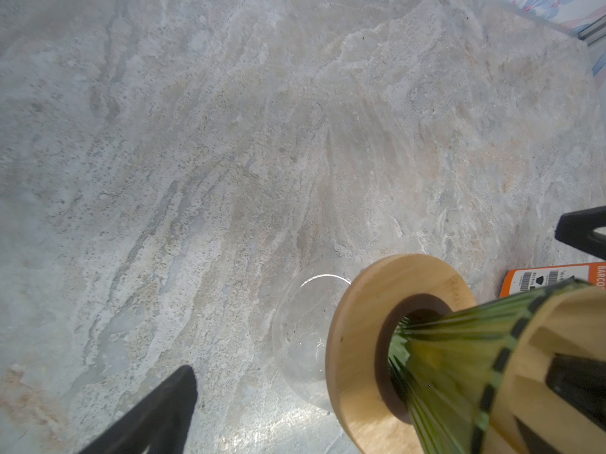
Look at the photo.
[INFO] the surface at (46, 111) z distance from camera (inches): 8
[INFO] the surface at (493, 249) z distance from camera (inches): 13
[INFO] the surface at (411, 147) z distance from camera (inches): 12
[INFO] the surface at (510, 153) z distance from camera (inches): 15
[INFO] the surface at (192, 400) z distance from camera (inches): 4
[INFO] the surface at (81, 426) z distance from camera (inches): 7
